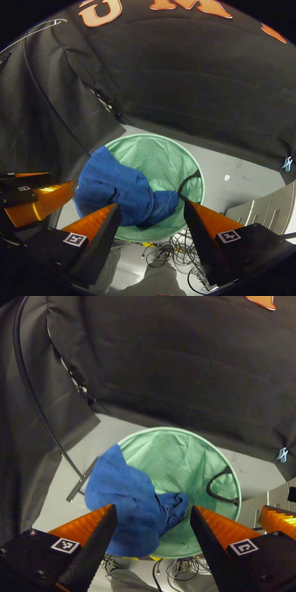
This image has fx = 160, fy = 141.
Query: Report the point-to-point distance between the spot at 36,431 and the spot at 33,502. (Unit: cm)
Result: About 37.3 cm, straight-line.
Query: Going by depth from the camera, is the spot at 125,416 the nearer one relative to the spot at 66,341? True or false?
Result: False.
Query: Can you tell how far the spot at 181,410 is from the camera? (Unit: cm)
Result: Estimated at 75.6 cm.
Query: For this image, determine the depth of the spot at 72,477. (Unit: cm)
Result: Approximately 63.6 cm.
Query: What's the depth of the spot at 33,502 in this frame? (Unit: cm)
Result: Approximately 52.9 cm.
Query: From the spot at 66,341, how far is the spot at 181,410? (Unit: cm)
Result: It comes to 72.4 cm.
Query: Please tell me the depth of the spot at 36,431 as seen from the camera. (Unit: cm)
Result: About 56.9 cm from the camera.
Query: Estimate the distance from the camera to the spot at 47,442. (Unit: cm)
Result: Depth: 63.6 cm.
